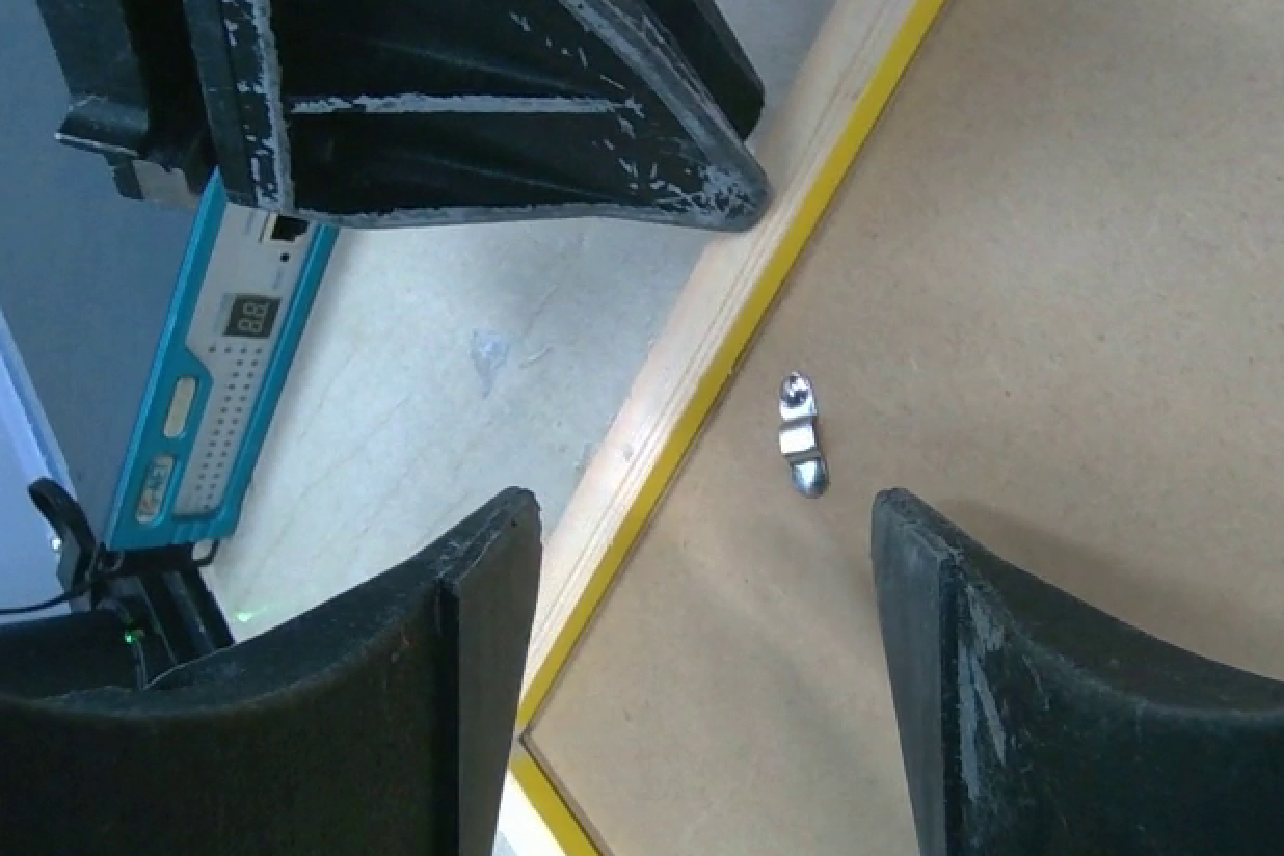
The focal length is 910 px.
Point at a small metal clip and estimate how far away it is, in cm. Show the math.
Location: (798, 435)
Edge pixels: (790, 375), (810, 498)
Apparent size = √((810 − 790)² + (498 − 375)²) = 125 px
Physical size ≈ 2.4 cm
Distance = focal length × physical size / apparent size = 910 × 2.4 / 125 = 17.5 cm
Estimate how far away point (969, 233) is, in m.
0.153
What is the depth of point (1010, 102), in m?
0.148
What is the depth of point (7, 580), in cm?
51.8
